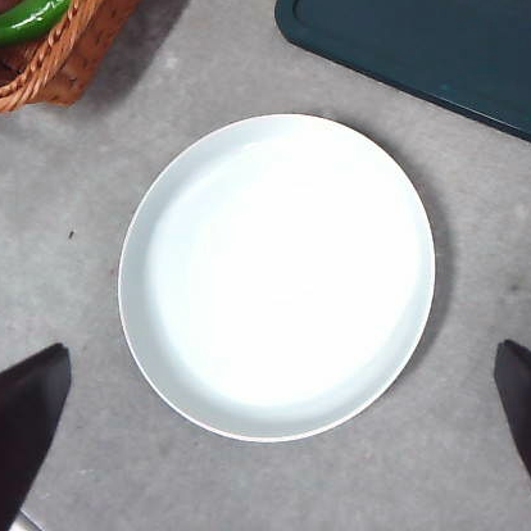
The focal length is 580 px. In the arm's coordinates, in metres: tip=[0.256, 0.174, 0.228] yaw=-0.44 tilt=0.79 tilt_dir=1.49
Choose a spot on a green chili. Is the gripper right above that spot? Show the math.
Green chili: pixel (16, 12)
Spot straight below the gripper: (407, 406)
Offset right in the image ≈ -0.247 m
Offset up in the image ≈ 0.261 m
Image right, in the arm's axes = (cos(yaw), sin(yaw)) = (cos(-0.44), sin(-0.44)) = (0.905, -0.426)
Image up, in the arm's axes = (-sin(yaw), cos(yaw)) = (0.426, 0.905)
Move = offset right × image right + offset up × image up = -0.247 × (0.905, -0.426) + 0.261 × (0.426, 0.905) = (-0.112, 0.341) m
New position = tip + move = (0.256, 0.174) + (-0.112, 0.341) = (0.144, 0.515) m
Distance to move = √((-0.112)² + 0.341²) = 0.359 m
Lined up (within 0.02 m)? 0.359 ≥ 0.02, so no
